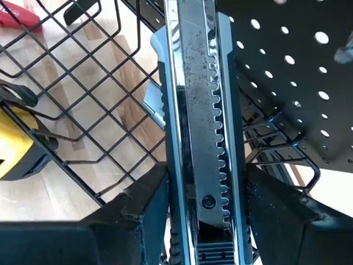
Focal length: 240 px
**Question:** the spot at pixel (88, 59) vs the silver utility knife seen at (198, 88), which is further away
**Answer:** spot at pixel (88, 59)

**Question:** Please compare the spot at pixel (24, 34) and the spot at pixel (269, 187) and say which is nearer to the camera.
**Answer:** spot at pixel (269, 187)

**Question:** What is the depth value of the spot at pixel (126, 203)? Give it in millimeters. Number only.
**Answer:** 68

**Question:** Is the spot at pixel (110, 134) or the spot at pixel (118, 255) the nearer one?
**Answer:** spot at pixel (118, 255)

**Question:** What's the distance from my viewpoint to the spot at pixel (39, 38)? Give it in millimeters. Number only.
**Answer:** 266

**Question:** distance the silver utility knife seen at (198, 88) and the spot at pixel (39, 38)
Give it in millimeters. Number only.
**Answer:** 251

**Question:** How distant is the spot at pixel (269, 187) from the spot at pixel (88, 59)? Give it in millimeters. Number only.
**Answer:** 261

